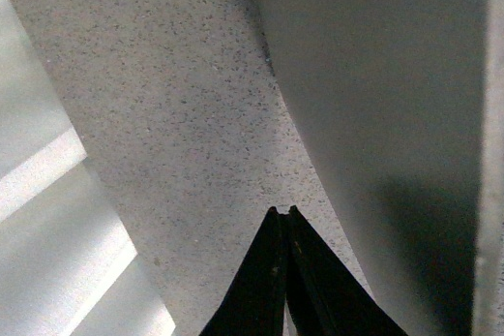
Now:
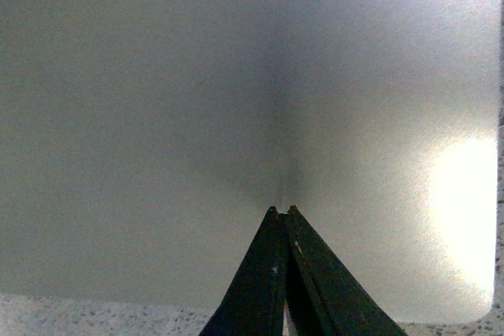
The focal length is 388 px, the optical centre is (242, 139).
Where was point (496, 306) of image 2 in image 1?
out of view
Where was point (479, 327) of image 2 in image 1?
out of view
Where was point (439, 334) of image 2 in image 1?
out of view
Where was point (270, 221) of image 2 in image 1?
on the gripper
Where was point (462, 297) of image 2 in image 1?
out of view
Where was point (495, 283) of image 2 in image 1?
out of view
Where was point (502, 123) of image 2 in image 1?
out of view
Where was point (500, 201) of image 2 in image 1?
out of view
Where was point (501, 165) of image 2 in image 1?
out of view
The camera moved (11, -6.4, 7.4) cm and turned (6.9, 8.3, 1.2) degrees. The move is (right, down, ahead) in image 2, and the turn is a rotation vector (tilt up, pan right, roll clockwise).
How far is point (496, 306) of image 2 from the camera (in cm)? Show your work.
Match in image 1: out of view, so can't triangulate
Depth ≈ 11.5 cm
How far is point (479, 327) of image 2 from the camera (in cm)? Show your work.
Match in image 1: out of view, so can't triangulate
Depth ≈ 12.0 cm
